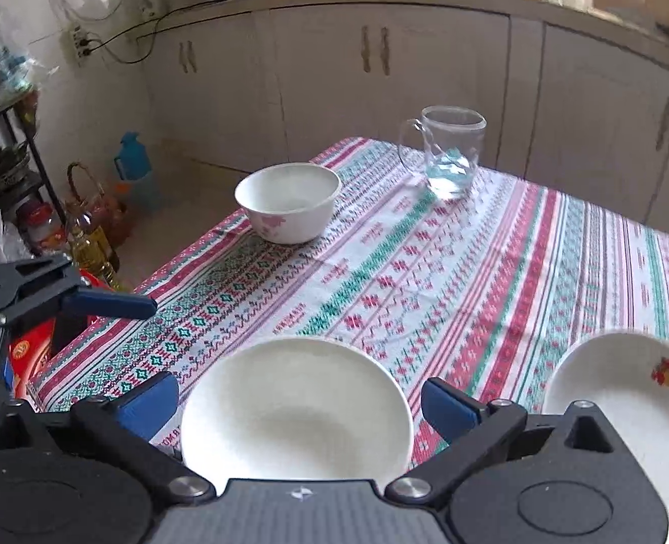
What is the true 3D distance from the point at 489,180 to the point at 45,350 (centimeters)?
72 cm
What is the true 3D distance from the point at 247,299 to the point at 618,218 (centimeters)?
50 cm
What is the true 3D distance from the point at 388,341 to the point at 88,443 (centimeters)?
25 cm
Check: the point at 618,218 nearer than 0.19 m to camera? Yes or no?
No
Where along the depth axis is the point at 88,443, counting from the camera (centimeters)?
7 cm
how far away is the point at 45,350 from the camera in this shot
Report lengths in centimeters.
46 cm
